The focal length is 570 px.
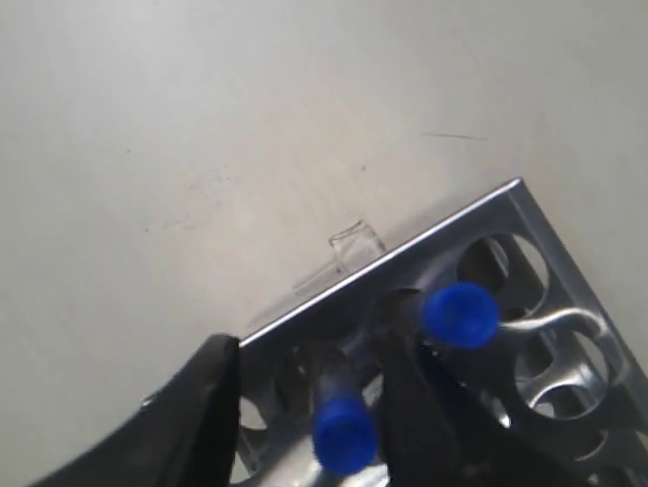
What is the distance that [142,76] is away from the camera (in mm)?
235

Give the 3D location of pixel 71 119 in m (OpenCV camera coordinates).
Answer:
(-0.104, -0.051, 0.237)

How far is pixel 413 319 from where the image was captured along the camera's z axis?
13.8cm

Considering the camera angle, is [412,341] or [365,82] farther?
[365,82]

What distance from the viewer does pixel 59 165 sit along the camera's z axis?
238 mm

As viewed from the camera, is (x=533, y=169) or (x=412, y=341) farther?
(x=533, y=169)

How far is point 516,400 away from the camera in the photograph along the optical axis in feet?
0.453

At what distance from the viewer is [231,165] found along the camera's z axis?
0.759ft

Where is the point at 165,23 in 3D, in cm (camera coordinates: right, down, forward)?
(-6.5, -9.0, 23.4)

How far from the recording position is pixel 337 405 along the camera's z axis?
0.115m

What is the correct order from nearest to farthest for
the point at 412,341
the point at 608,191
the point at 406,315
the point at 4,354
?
the point at 412,341 < the point at 406,315 < the point at 608,191 < the point at 4,354

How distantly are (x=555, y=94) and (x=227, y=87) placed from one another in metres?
0.128

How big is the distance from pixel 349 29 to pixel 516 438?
18.3cm

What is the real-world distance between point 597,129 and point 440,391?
0.165m

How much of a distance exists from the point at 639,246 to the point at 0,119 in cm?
25.9

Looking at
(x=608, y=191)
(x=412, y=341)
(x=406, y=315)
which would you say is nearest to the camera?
(x=412, y=341)

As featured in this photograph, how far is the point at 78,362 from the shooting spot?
0.776 ft

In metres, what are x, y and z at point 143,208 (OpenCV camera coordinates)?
(-0.074, -0.014, 0.234)

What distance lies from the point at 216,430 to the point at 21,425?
7.24 inches

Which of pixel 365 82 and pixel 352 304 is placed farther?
pixel 365 82

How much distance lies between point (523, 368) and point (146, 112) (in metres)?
0.174

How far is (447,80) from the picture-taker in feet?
0.734

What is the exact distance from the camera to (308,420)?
0.465 ft
